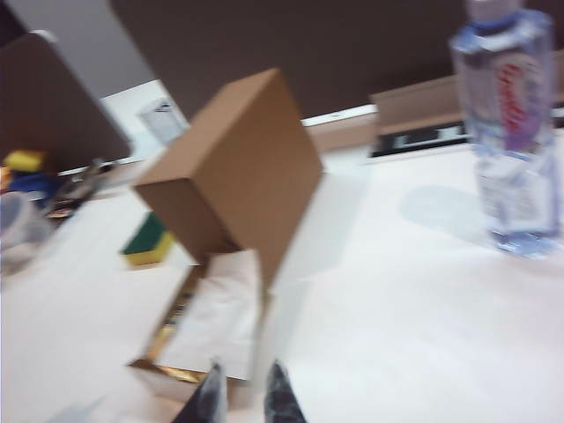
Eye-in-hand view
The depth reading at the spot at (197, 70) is 29.5 inches.
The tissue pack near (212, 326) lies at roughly 15.3 inches from the camera.
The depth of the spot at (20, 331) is 25.1 inches.
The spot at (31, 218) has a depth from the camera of 32.0 inches.
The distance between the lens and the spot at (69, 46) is 61.5 inches.
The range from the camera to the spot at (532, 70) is 10.6 inches.
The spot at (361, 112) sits 28.7 inches from the camera.
